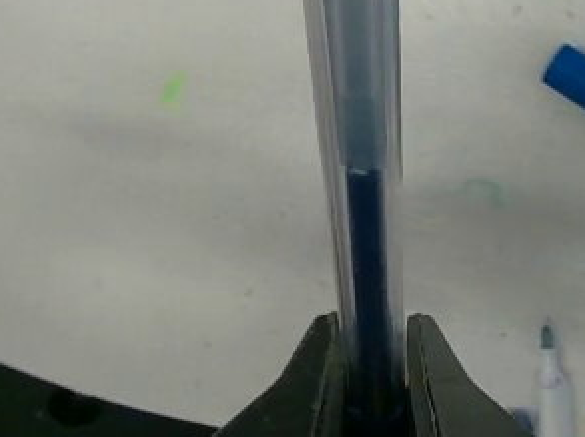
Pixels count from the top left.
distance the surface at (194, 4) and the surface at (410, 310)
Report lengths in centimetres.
14.9 cm
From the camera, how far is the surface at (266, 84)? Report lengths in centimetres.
31.1 cm
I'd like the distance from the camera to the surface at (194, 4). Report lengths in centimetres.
32.0 cm
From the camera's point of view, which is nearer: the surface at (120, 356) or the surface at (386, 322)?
The surface at (386, 322)
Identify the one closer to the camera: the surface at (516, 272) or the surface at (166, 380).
The surface at (516, 272)
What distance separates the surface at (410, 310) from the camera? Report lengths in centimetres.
29.9 cm
